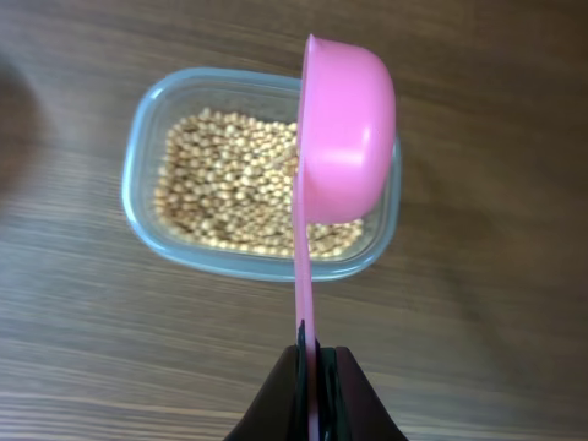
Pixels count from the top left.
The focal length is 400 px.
<question>Please report the distance between the lens and pixel (322, 303). Tell me briefly.</question>
<answer>About 0.299 metres.</answer>
<question>Need depth of pixel (385, 290) from the camera. Tell me briefly.</question>
<answer>Approximately 0.304 metres.</answer>
<question>What's the length of the vector from pixel (135, 90) to pixel (93, 401)? Tell me briefly.</question>
<answer>Estimated: 0.225 metres.</answer>
<question>Distance of pixel (471, 348) from the lens? Tell me briefly.</question>
<answer>That's 0.304 metres.</answer>
<question>How far does the camera sit from pixel (196, 226)? Tell me briefly.</question>
<answer>Its depth is about 0.259 metres.</answer>
